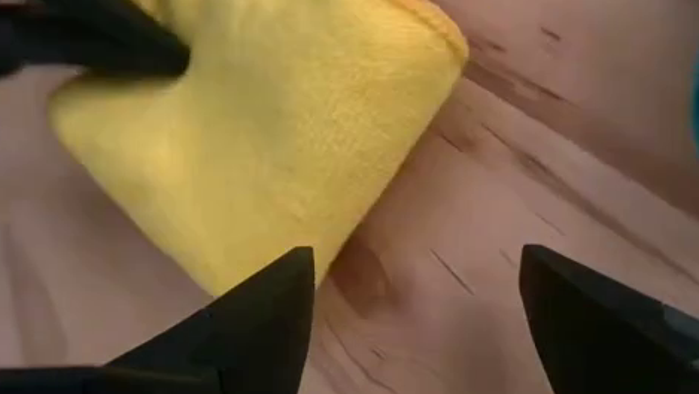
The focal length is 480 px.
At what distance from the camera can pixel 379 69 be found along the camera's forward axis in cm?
12.7

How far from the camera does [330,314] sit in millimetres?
156

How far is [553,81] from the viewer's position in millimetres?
134

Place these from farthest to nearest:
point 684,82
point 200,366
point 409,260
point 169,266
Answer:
point 169,266, point 409,260, point 684,82, point 200,366

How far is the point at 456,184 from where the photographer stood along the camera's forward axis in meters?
0.14

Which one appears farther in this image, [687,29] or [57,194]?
[57,194]

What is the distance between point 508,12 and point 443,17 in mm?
30

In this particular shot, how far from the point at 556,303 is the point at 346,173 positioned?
0.07 metres

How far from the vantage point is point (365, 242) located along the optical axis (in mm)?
155

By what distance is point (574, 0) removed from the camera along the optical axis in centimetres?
13.6

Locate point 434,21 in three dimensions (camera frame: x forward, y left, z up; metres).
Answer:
(0.125, -0.023, 0.046)

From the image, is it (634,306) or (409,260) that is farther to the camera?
(409,260)

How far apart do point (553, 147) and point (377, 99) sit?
0.05 m

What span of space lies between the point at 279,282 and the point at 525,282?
0.05 m

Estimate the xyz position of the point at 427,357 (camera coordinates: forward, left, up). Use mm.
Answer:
(136, -22, -45)

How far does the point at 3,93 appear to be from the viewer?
0.31 metres

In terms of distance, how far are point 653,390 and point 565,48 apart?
0.335 feet

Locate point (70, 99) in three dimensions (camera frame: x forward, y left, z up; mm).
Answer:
(185, 104, 37)

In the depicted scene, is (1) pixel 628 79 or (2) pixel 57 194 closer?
(1) pixel 628 79

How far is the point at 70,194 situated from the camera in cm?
24.6

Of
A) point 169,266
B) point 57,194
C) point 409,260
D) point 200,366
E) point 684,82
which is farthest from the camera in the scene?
point 57,194

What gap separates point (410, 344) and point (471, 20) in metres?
0.10

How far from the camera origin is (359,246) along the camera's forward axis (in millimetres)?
156
